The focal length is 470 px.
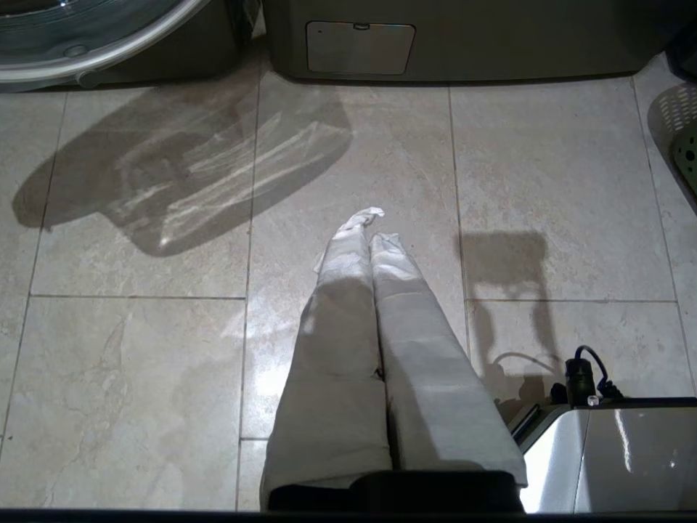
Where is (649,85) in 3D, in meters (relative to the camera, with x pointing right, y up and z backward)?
(0.539, 0.316, -0.871)

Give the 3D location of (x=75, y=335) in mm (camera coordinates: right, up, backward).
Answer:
(-408, -111, -680)

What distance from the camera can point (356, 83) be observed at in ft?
2.741

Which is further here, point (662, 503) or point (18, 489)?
point (18, 489)

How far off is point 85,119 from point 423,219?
23.45 inches

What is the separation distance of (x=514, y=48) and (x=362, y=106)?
0.255 m

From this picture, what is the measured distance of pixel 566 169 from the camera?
0.812m

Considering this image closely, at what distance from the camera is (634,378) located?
0.720 metres

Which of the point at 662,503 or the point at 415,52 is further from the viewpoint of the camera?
the point at 415,52

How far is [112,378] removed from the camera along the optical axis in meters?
0.667

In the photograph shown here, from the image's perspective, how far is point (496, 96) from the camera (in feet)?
2.776

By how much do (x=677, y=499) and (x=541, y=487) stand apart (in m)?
0.121

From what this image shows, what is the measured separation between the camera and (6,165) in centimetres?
74.8

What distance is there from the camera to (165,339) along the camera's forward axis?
0.688 m

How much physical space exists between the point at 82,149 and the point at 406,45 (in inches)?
21.87

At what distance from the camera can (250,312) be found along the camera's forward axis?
70.9cm

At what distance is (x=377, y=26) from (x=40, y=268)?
63.0 cm

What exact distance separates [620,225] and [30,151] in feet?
3.226

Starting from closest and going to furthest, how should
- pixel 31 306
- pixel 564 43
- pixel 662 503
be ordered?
pixel 662 503 → pixel 31 306 → pixel 564 43

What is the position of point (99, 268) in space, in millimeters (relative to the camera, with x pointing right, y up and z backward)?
(-387, -11, -711)

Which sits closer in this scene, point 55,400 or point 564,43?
point 55,400

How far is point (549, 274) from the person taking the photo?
757 millimetres

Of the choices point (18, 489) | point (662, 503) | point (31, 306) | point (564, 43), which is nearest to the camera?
point (662, 503)
